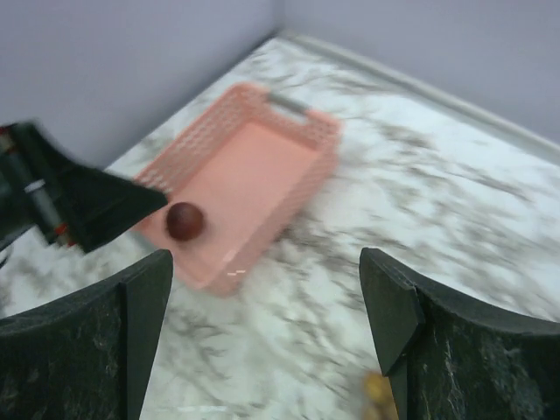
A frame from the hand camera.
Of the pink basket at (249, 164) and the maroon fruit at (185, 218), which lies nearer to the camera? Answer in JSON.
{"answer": "maroon fruit"}
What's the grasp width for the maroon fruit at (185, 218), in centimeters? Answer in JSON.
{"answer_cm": 5.6}
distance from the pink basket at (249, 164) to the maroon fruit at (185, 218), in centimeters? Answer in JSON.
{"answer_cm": 15.1}
